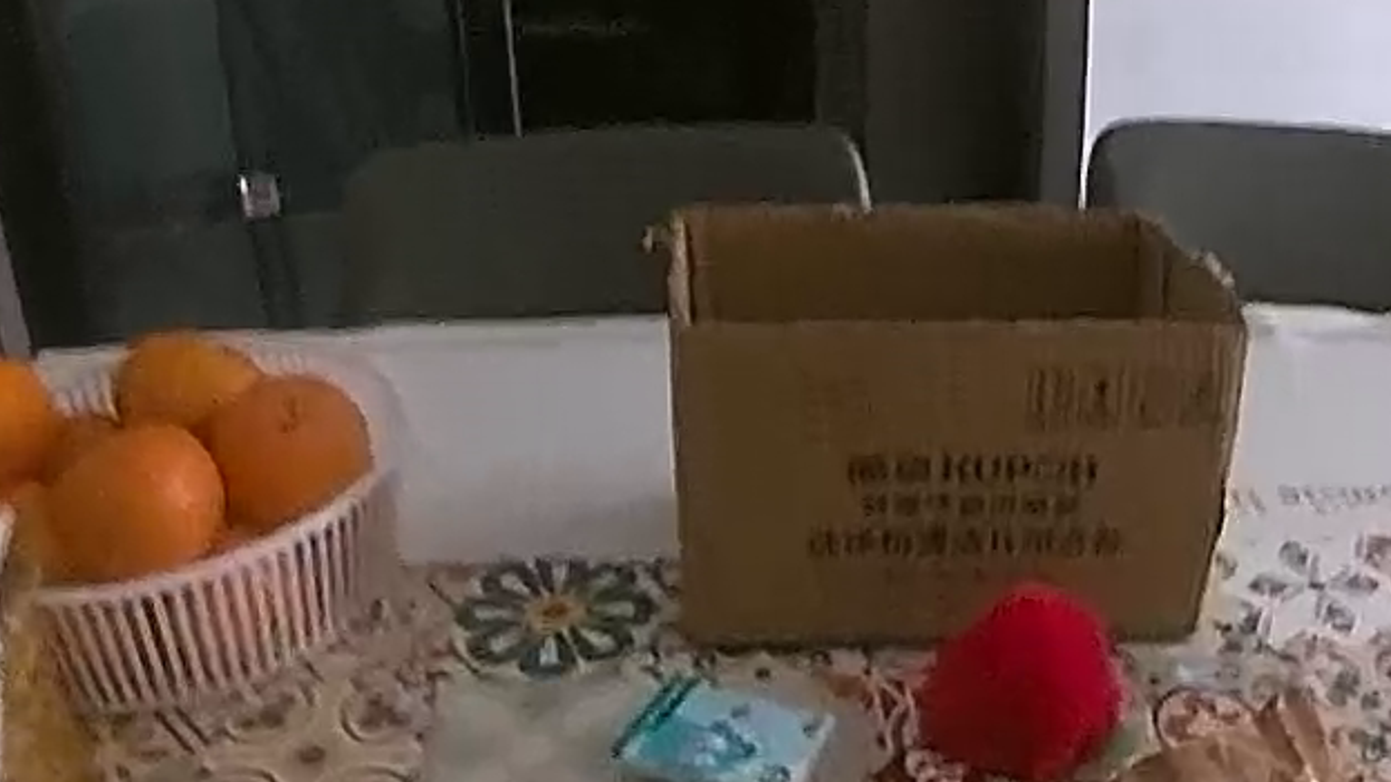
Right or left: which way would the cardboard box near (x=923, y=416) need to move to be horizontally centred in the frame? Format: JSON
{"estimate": "left"}
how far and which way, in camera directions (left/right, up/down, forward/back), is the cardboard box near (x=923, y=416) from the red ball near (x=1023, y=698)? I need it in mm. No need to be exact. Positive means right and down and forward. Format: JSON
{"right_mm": -27, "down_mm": -105, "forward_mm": 46}
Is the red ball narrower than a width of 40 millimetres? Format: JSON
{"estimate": false}
